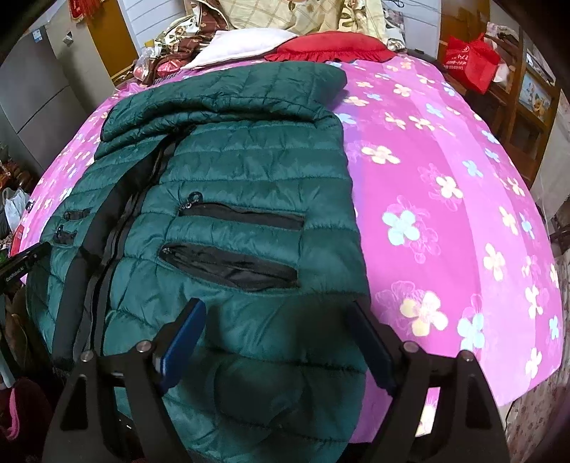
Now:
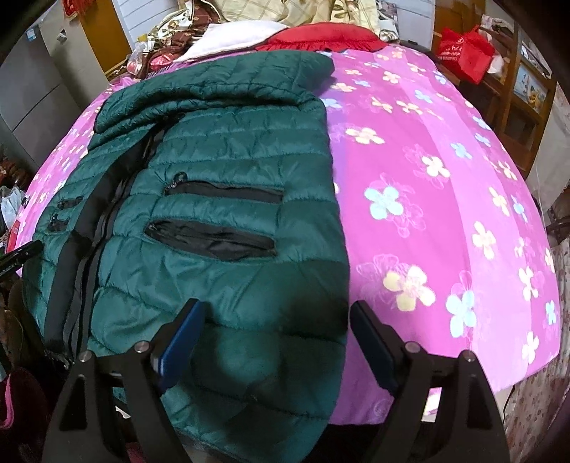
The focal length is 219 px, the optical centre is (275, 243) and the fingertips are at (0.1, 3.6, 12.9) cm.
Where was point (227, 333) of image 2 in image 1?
[252, 365]
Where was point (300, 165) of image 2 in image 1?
[322, 189]
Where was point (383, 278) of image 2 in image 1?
[400, 305]
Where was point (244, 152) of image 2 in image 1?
[262, 172]
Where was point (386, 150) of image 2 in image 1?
[402, 170]
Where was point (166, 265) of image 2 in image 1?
[185, 294]
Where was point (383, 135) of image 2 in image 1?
[398, 154]
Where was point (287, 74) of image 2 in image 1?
[302, 88]
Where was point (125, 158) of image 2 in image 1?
[134, 171]
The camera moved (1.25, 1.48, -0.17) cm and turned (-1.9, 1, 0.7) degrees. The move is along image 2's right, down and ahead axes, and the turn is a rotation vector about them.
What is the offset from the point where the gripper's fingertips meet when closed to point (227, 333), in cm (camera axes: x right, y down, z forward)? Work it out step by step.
In image 1: (252, 365)
Lens distortion: large, but it mostly cancels out here
Without the rotation = (252, 365) rotated by (1.9, -1, -0.7) degrees = (250, 356)
Parallax in x = 250 − 227 = 23 px
Pixels from centre = 250 − 275 = -25 px
Depth = (focal length × move right − pixels from centre × move ahead) ÷ parallax = (219 × 1.25 − (-25) × (-0.17)) ÷ 23 = (273.75 − 4.25) ÷ 23 = 269.5 ÷ 23 = 11.7 cm
Right of the camera ≈ -2.7 cm
Down from the camera ≈ 5.2 cm
From the fingertips = (right, down, depth) − fingertips = (-2.7, 5.2, 11.7) − (0.1, 3.6, 12.9) = (-2.8, 1.6, -1.2) cm
Would closing now pinch that exact spot? maybe
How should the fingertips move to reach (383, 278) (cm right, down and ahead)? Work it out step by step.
In image 1: (400, 305)
Lens distortion: too large to triangulate
Estimated depth ≈ 14.6 cm
Right of the camera ≈ 8.0 cm
Down from the camera ≈ 2.6 cm
From the fingertips = (right, down, depth) − fingertips = (8.0, 2.6, 14.6) − (0.1, 3.6, 12.9) = (7.9, -1.0, 1.7) cm
Would closing now pinch that exact spot? no
